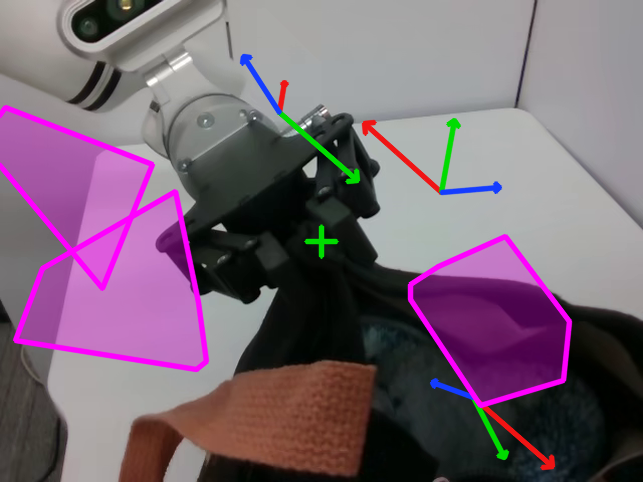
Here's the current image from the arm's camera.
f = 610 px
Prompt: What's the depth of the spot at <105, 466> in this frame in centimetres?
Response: 44.4 centimeters.

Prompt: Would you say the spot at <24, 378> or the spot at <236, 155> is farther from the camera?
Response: The spot at <24, 378>.

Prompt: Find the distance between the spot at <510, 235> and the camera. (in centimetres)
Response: 64.3 centimeters.

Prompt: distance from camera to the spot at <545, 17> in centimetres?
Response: 77.3 centimeters.

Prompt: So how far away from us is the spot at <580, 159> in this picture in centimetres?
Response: 74.9 centimeters.

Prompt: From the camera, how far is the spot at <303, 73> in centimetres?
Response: 79.9 centimeters.

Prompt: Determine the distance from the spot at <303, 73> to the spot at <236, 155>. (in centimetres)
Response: 56.8 centimeters.

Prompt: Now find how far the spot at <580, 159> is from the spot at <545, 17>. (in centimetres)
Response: 18.6 centimeters.

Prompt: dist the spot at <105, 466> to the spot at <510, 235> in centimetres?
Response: 43.9 centimeters.

